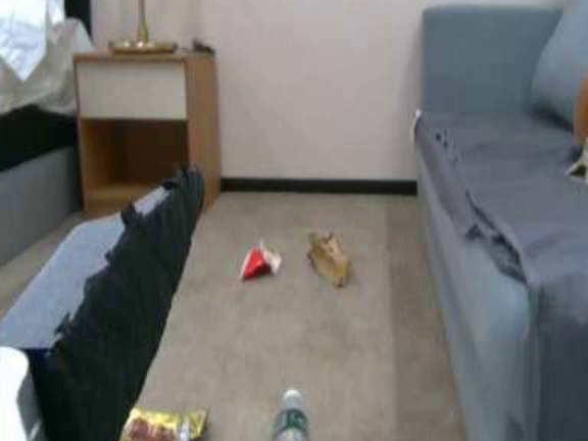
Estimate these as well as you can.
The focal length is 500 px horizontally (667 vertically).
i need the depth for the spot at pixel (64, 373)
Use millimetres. I'd estimate 74 millimetres.
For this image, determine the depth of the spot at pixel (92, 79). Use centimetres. That's 180.3 centimetres.
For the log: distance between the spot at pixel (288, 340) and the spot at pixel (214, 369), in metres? About 0.170 metres.
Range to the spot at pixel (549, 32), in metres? Roughly 1.677 metres.
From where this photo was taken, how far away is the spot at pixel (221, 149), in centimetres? Estimated at 214.6 centimetres.
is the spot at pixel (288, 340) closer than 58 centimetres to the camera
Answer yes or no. no
